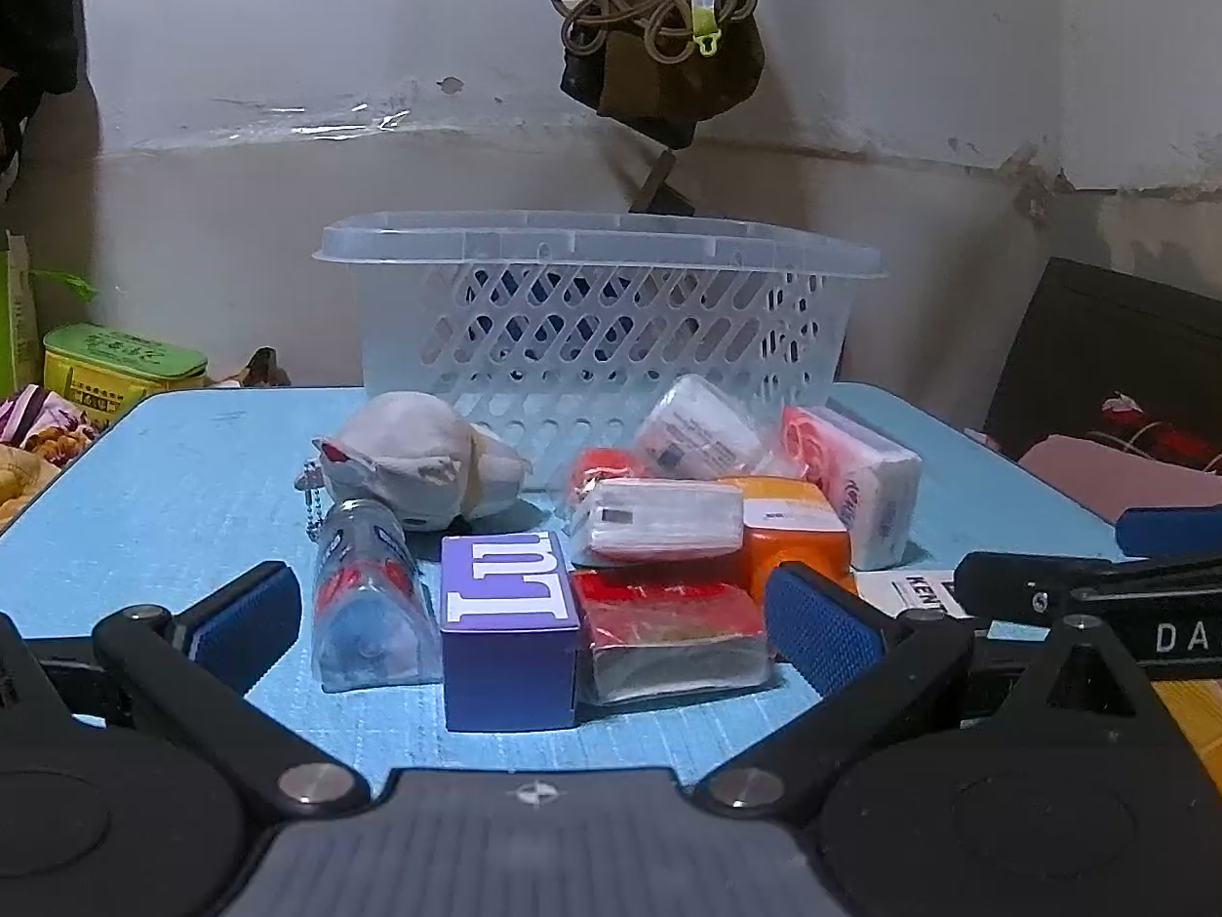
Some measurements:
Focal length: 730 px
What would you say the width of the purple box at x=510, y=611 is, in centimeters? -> 4
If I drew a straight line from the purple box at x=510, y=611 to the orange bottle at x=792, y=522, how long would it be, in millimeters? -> 114
